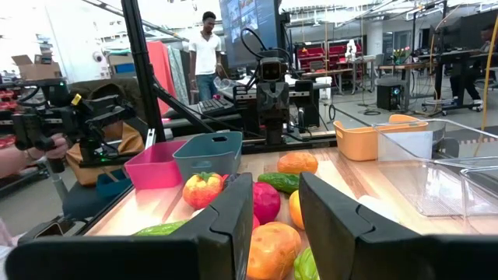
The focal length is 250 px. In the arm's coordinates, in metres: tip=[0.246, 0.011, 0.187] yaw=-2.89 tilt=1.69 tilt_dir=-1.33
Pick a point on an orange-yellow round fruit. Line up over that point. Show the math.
Orange-yellow round fruit: at (298, 162)
Where the gripper would land: below the image
Gap right in the image ~ 0.073 m
Gap up in the image ~ 0.414 m
Image right, in the arm's axes = (cos(yaw), sin(yaw)) = (cos(-2.89), sin(-2.89)) = (-0.969, -0.249)
Image up, in the arm's axes = (-sin(yaw), cos(yaw)) = (0.249, -0.969)
Move = gap right * image right + gap up * image up = 0.073 * (-0.969, -0.249) + 0.414 * (0.249, -0.969) = (0.032, -0.419) m
Goal = tip + move = (0.246, 0.011) + (0.032, -0.419) = (0.278, -0.408) m
Length of the move = sqrt(0.032**2 + (-0.419)**2) = 0.420 m
Lined up already (within 0.02 m)? 0.420 >= 0.02, so no
